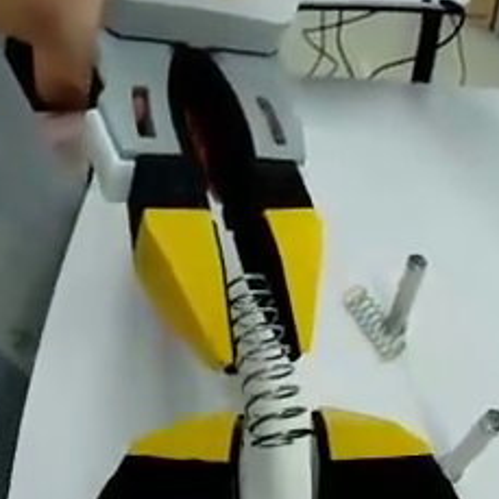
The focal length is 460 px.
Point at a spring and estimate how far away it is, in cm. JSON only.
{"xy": [275, 426], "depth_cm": 11.2}
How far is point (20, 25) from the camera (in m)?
0.248
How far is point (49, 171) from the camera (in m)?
0.344
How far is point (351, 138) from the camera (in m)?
0.488
